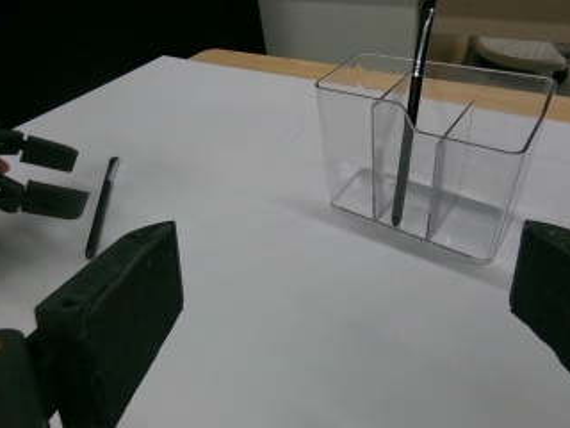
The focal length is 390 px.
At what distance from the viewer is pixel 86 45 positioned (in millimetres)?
1220

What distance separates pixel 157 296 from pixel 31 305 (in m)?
0.255

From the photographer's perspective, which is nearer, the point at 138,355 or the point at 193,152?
the point at 138,355

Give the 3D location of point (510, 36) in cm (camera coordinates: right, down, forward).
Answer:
(74.3, -58.5, 122.0)

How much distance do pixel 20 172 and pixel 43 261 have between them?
17.1 cm

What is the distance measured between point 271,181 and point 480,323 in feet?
0.668

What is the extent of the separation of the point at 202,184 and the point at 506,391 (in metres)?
0.280

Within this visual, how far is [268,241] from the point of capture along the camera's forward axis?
0.953 feet

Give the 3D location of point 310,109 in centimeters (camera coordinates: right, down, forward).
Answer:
(3.0, -11.7, 43.4)

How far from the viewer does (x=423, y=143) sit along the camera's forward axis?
21.4 cm

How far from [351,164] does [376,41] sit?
1398 millimetres

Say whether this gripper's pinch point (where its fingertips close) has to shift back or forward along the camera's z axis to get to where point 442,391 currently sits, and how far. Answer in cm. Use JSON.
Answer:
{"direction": "forward", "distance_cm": 7.8}

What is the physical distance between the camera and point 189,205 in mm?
338

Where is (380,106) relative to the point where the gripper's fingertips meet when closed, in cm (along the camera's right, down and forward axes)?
(3.8, -6.8, 10.6)

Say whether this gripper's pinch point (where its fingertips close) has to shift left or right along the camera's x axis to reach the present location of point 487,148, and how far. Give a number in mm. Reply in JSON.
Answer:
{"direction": "right", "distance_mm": 87}

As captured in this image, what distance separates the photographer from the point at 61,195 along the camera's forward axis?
0.951 feet

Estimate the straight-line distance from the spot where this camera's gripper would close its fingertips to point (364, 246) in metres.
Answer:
0.164

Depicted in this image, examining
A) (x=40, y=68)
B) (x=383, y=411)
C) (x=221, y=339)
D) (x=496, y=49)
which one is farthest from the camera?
(x=496, y=49)

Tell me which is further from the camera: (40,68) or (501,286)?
(40,68)

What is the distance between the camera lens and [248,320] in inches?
9.53

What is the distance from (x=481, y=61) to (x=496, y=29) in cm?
60.5

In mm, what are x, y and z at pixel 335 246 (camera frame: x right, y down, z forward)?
(37, 23, 275)

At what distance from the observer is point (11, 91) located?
109.7 cm

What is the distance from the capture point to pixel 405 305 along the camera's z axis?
0.753ft

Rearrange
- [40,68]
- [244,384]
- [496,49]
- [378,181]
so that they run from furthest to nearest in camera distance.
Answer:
[496,49] → [40,68] → [378,181] → [244,384]

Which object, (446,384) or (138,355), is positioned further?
(446,384)

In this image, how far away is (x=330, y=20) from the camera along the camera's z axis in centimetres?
153.1
